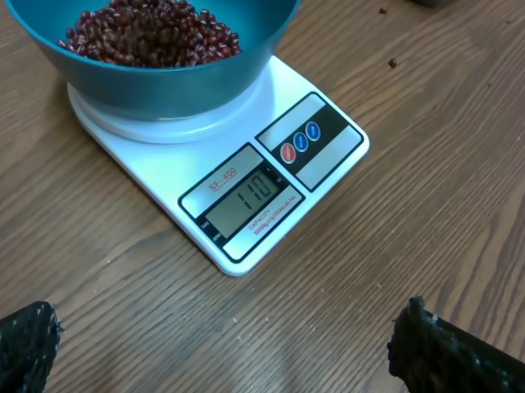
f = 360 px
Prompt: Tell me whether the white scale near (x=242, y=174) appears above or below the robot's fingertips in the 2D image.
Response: Above

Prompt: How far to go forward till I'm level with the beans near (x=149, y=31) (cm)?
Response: About 19.8 centimeters

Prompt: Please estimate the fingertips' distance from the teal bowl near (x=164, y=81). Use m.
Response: About 0.122 meters

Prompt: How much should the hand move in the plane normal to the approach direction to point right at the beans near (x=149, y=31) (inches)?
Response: Left: 2.2 inches, up: 2.7 inches

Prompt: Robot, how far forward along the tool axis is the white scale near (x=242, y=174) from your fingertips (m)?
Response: About 0.150 meters

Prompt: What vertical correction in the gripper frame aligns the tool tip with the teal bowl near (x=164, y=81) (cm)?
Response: Up: 4.7 centimeters

